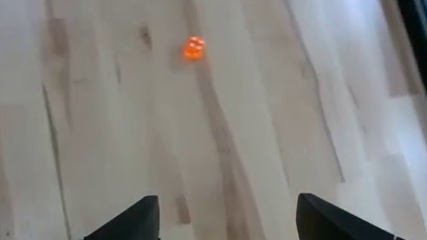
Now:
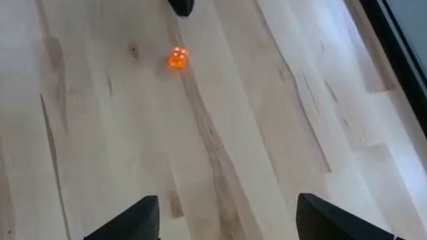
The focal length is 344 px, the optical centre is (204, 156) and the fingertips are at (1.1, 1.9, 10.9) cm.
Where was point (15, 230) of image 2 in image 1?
[13, 232]
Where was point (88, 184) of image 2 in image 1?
[92, 184]
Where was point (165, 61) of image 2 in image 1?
[180, 51]
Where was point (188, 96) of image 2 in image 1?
[202, 91]
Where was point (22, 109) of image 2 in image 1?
[23, 99]
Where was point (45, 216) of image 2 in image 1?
[45, 217]
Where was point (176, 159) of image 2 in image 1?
[186, 160]
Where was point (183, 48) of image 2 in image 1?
[200, 38]
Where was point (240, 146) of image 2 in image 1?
[253, 148]
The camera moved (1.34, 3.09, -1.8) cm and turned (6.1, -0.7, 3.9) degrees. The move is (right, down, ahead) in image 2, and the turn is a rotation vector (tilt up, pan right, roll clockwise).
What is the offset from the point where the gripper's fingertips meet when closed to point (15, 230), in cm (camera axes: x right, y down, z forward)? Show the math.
In image 1: (13, 232)
Lens distortion: small
With the camera's turn undone = (13, 232) rotated by (-6.1, 0.7, -3.9) degrees = (19, 284)
Parallax in y = 284 - 230 = 54 px
Pixels from centre = 284 - 156 = 128 px
Depth = (focal length * move down - pixels from centre * move ahead) / parallax = (344 * 3.09 - 128 * (-1.8)) / 54 = (1062.96 - (-230.4)) / 54 = 1293.36 / 54 = 24.0 cm
Right of the camera ~ -13.4 cm
Down from the camera ~ 5.2 cm
Offset = (right, down, depth) - fingertips = (-13.4, 5.2, 24.0) - (1.1, 1.9, 10.9) = (-14.5, 3.3, 13.1) cm
Between the fingers? no
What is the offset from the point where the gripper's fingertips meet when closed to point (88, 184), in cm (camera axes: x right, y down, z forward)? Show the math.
In image 1: (92, 184)
Lens distortion: small
With the camera's turn undone = (92, 184) rotated by (-6.1, 0.7, -3.9) degrees = (98, 229)
Parallax in y = 229 - 184 = 45 px
Pixels from centre = 229 - 156 = 73 px
Depth = (focal length * move down - pixels from centre * move ahead) / parallax = (344 * 3.09 - 73 * (-1.8)) / 45 = (1062.96 - (-131.4)) / 45 = 1194.36 / 45 = 26.5 cm
Right of the camera = (x - centre x) * depth / focal length = (88 - 204) * 26.5 / 344 = -8.9 cm
Down from the camera = (y - centre y) * depth / focal length = (184 - 156) * 26.5 / 344 = 2.2 cm
Offset = (right, down, depth) - fingertips = (-8.9, 2.2, 26.5) - (1.1, 1.9, 10.9) = (-10.0, 0.3, 15.6) cm
Between the fingers? no
